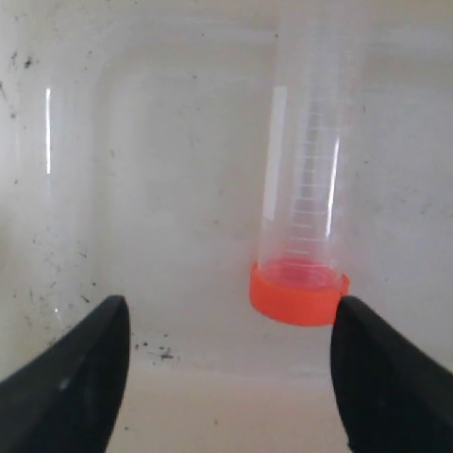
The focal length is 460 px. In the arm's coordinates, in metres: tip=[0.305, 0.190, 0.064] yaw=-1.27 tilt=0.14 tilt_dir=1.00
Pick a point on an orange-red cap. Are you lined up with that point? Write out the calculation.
Orange-red cap: pixel (290, 302)
Spot straight below the gripper: (245, 249)
Offset right in the picture: about 0.016 m
Offset up in the picture: about -0.009 m
Picture right, in the arm's axes = (cos(yaw), sin(yaw)) = (cos(-1.27), sin(-1.27)) = (0.296, -0.955)
Picture up, in the arm's axes = (-sin(yaw), cos(yaw)) = (0.955, 0.296)
Move = offset right * picture right + offset up * picture up = 0.016 * (0.296, -0.955) + (-0.009) * (0.955, 0.296) = (-0.004, -0.018) m
Goal = tip + move = (0.305, 0.190) + (-0.004, -0.018) = (0.301, 0.172) m
Distance to move = sqrt((-0.004)^2 + (-0.018)^2) = 0.018 m
Lined up (within 0.02 m)? 0.018 < 0.02, so yes
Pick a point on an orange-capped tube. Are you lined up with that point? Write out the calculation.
Orange-capped tube: pixel (298, 283)
Spot straight below the gripper: (245, 249)
Offset right in the picture: about 0.019 m
Offset up in the picture: about -0.008 m
Picture right, in the arm's axes = (cos(yaw), sin(yaw)) = (cos(-1.27), sin(-1.27)) = (0.296, -0.955)
Picture up, in the arm's axes = (-sin(yaw), cos(yaw)) = (0.955, 0.296)
Move = offset right * picture right + offset up * picture up = 0.019 * (0.296, -0.955) + (-0.008) * (0.955, 0.296) = (-0.002, -0.021) m
Goal = tip + move = (0.305, 0.190) + (-0.002, -0.021) = (0.303, 0.169) m
Distance to move = sqrt((-0.002)^2 + (-0.021)^2) = 0.021 m
Lined up (within 0.02 m)? 0.021 >= 0.02, so no
